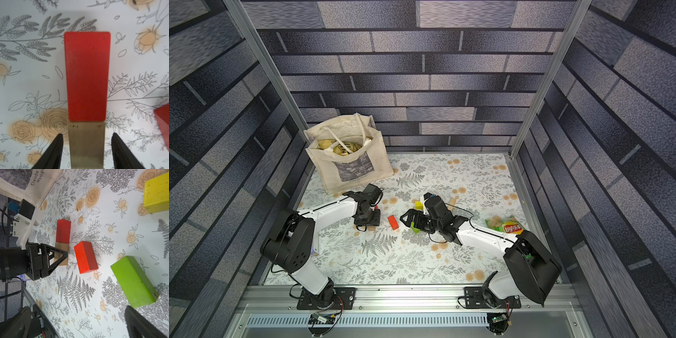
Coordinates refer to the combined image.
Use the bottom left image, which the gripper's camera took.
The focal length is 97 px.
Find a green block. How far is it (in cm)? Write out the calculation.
Position in the image: (132, 280)
Opposite edges: (122, 290), (146, 275)
Span in the image = sqrt((146 - 122)^2 + (290 - 275)^2) = 28 px
Actual span ≈ 3.9 cm
Depth = focal length * actual span / span in the image = 97 * 3.9 / 28 = 13.5 cm
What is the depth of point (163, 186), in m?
0.109
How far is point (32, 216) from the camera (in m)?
0.202
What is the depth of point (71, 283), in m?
0.269
